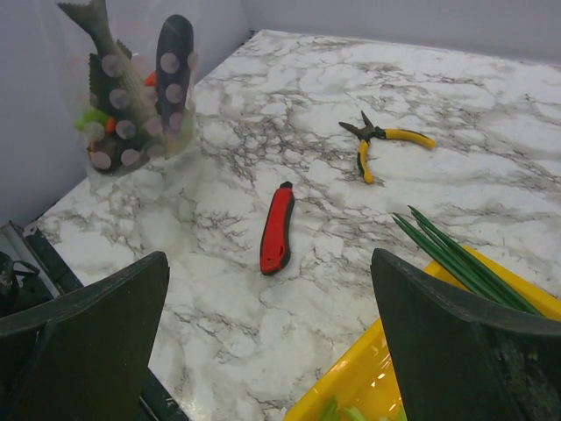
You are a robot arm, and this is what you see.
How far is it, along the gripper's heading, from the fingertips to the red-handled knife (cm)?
About 17.2 cm, forward only.

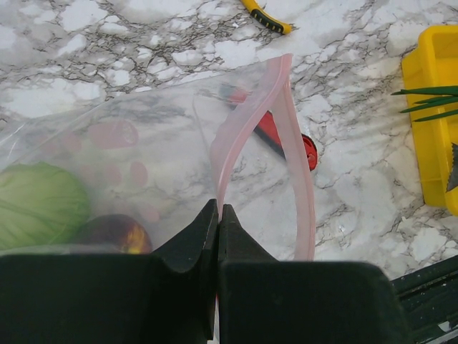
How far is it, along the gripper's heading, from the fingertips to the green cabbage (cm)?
About 7.0 cm, forward only.

